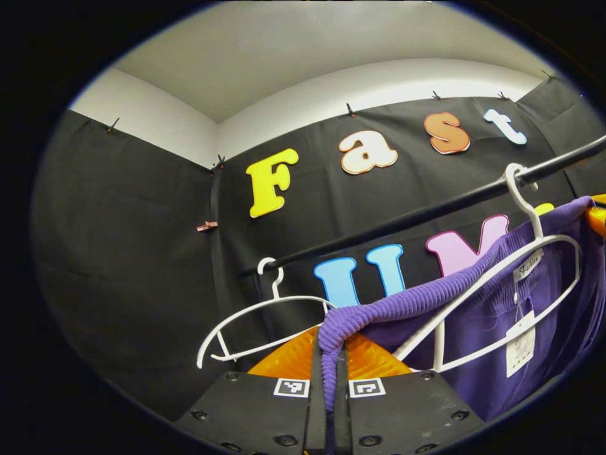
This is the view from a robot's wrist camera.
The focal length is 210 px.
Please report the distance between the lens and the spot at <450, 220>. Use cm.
Depth: 53.3 cm.
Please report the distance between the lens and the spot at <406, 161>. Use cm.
Depth: 67.1 cm.
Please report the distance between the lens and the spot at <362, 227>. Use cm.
Depth: 68.0 cm.
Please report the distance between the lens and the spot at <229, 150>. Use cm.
Depth: 184.2 cm.
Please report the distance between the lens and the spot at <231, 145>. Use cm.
Depth: 185.6 cm.
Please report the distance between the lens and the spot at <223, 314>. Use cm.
Depth: 85.7 cm.
